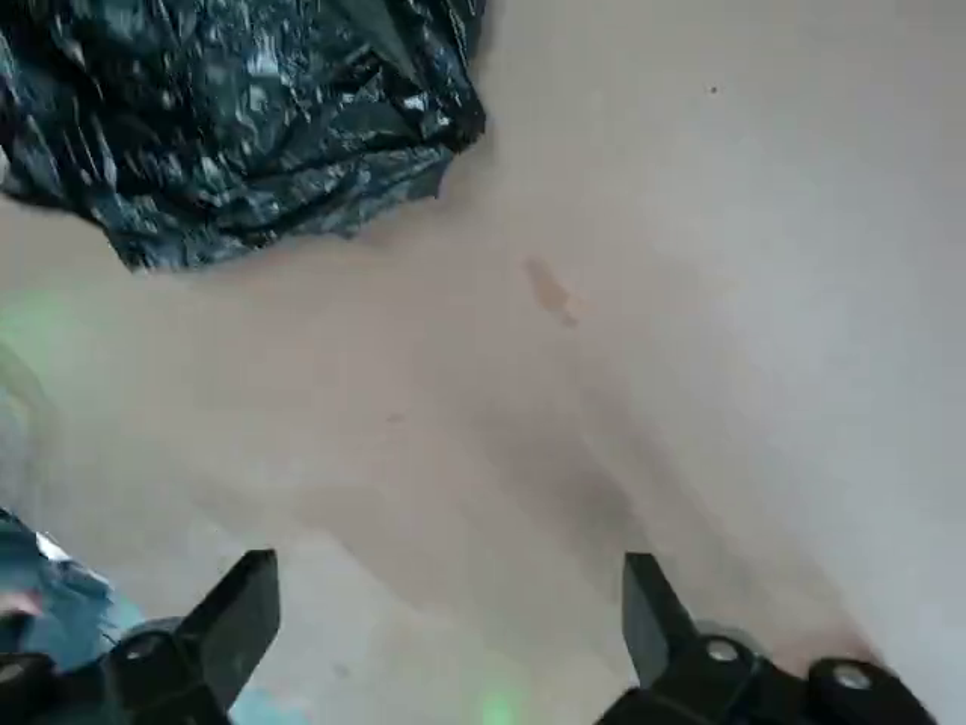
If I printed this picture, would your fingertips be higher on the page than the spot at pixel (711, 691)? Yes.
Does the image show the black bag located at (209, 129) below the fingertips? No.
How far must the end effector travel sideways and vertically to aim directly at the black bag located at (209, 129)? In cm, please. It needs 21.5 cm to the left and 20.1 cm up.
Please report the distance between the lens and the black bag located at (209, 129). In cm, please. Around 45.6 cm.
